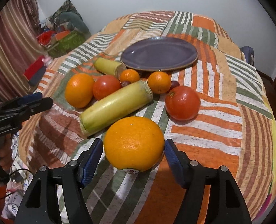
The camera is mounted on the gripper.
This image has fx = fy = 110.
Question: What is the direct line distance between the surface at (70, 141) and the purple plate located at (159, 53)?
Answer: 10.8 inches

Question: need distance the surface at (77, 113) to the surface at (80, 42)
Answer: 63.4 inches

Question: What is the depth value of the purple plate located at (159, 53)?
Answer: 10.0 inches

Question: From this vantage point, how far off is the surface at (162, 168)?
Answer: 4.2 inches

Question: Which of the surface at (103, 22) and the surface at (143, 50) is at the front, depth-wise?
Answer: The surface at (143, 50)

Question: Let me know the depth of the surface at (77, 113).
Answer: 7.4 inches

